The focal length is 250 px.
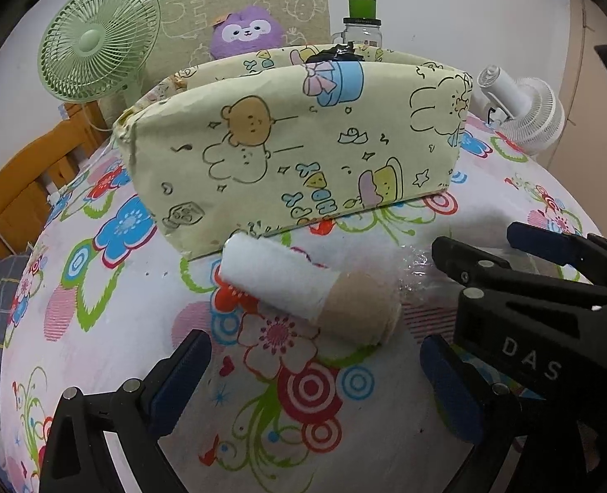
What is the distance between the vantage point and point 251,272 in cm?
12.5

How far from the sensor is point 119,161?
29.6 centimetres

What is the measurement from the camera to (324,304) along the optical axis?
11.4 cm

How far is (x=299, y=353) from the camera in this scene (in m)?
0.112

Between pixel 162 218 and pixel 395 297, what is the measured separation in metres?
0.125

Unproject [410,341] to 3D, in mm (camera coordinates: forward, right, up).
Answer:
(110, 52, -46)

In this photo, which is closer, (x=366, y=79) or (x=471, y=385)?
(x=471, y=385)

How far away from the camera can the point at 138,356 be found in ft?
0.371

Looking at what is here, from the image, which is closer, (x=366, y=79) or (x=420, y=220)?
(x=366, y=79)

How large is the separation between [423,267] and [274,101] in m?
0.118

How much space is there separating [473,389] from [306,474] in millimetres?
76

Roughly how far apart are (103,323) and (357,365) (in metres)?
0.164

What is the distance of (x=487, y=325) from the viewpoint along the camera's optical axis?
0.058m

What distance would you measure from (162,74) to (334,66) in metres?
0.553

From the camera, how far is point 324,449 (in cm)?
8.2

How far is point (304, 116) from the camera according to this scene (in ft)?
0.328

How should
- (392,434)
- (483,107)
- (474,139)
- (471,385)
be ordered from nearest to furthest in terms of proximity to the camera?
(471,385), (392,434), (474,139), (483,107)

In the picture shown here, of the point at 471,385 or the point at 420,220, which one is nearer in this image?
the point at 471,385

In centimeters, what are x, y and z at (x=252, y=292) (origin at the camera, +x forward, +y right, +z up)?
(12.6, -2.6, -2.3)

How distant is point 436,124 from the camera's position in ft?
0.392

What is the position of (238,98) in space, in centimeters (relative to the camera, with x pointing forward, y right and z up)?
(8.5, -2.6, 5.8)

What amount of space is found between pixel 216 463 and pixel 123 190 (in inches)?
10.96

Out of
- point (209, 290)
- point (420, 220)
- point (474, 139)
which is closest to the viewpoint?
point (209, 290)
